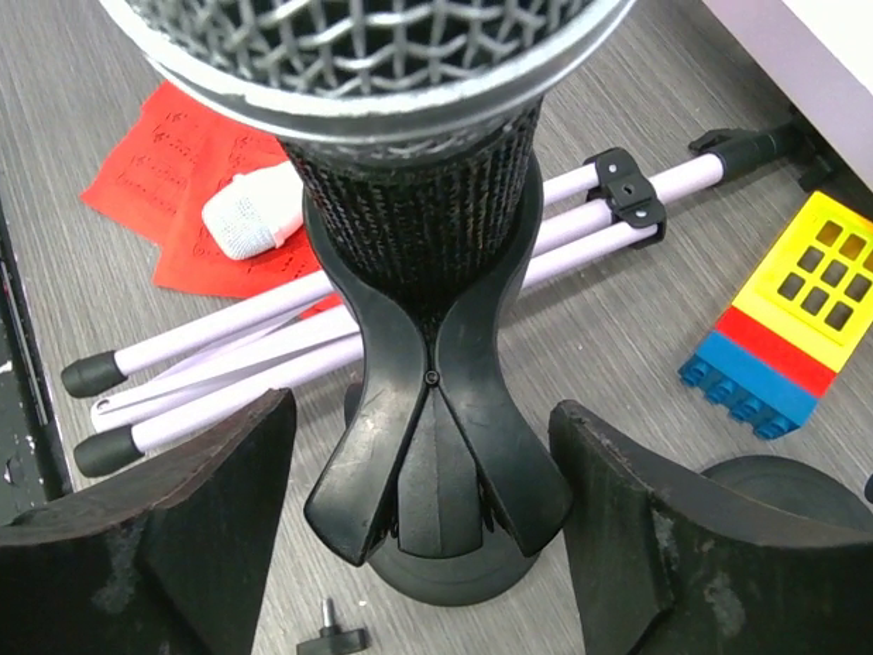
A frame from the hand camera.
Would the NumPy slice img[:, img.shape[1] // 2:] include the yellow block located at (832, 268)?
yes
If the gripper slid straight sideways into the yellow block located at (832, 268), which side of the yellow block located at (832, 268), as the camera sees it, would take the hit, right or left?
left
